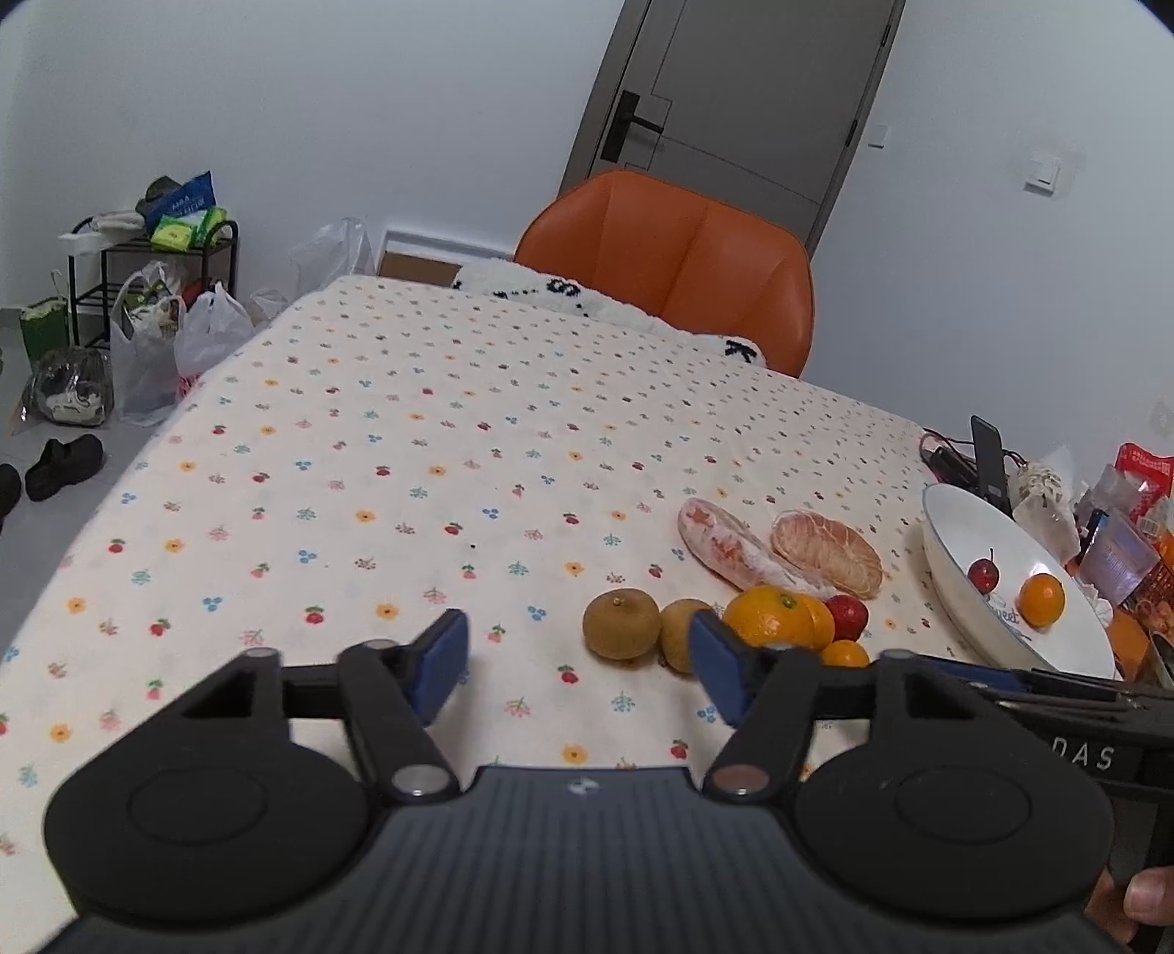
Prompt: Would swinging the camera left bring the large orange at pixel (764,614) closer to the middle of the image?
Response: no

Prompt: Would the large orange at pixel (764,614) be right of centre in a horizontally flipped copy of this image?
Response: no

